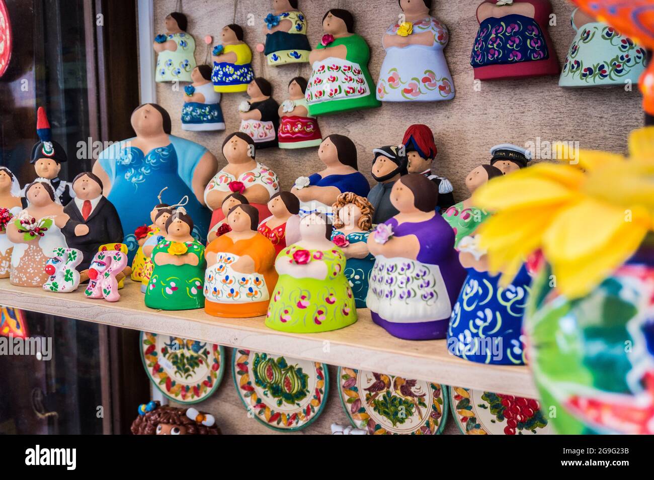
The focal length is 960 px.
Actual length of the figurine in lime green dress at pixel [311, 284], please. Tell me briefly. Answer: Somewhere around 3.3 inches.
Looking at this picture, how long is the ceramic bell figurine at pixel [414, 265]? Tell me briefly. Answer: Probably 4.4 inches.
Can you estimate how wide the ceramic bell figurine at pixel [414, 265] actually is? Tell me briefly. Answer: About 2.4 inches, judging by the image.
